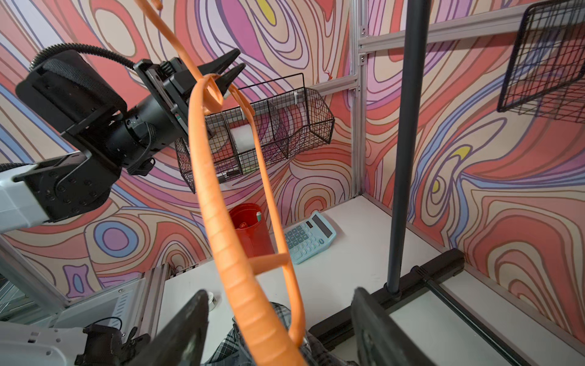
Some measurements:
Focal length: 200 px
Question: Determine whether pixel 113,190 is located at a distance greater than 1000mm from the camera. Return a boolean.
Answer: False

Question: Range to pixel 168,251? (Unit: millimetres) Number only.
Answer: 651

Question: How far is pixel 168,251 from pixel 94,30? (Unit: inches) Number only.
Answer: 21.4

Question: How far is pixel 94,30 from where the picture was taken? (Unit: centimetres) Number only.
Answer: 41.0

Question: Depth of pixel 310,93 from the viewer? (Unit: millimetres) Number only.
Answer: 588

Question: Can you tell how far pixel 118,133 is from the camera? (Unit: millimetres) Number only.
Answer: 249

